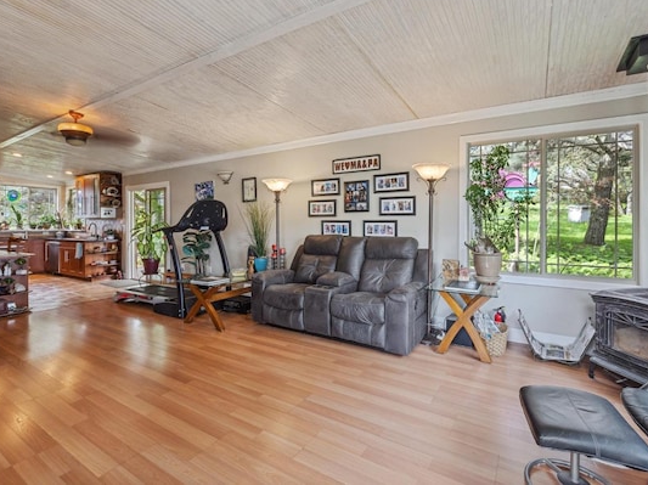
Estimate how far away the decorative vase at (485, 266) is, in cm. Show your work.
Edge pixels: (487, 252), (487, 283)
True size ≈ 29.8 cm
Size in pixels = 283 − 252 = 31 px
Focal length ≈ 330 px
Distance from the camera = focal length × true size ÷ size in pixels = 330 × 29.8 ÷ 31 = 317.2 cm
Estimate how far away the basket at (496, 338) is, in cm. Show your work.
Edge pixels: (496, 323), (496, 357)
True size ≈ 32.2 cm
Size in pixels = 357 − 323 = 34 px
Distance from the camera = focal length × true size ÷ size in pixels = 330 × 32.2 ÷ 34 = 312.5 cm
